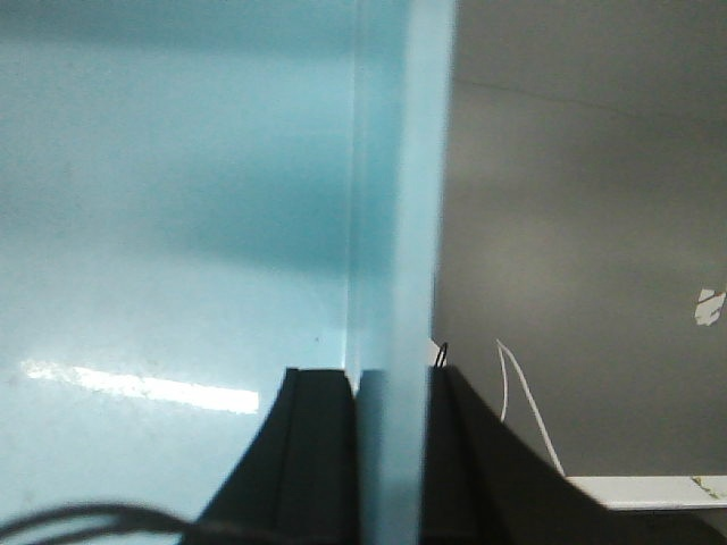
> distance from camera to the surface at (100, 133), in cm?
18 cm
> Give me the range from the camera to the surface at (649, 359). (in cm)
107 cm
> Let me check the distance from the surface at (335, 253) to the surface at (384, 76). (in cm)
9 cm
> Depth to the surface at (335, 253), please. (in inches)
7 in
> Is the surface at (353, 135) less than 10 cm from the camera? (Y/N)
N
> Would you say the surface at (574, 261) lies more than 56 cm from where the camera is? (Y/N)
Y
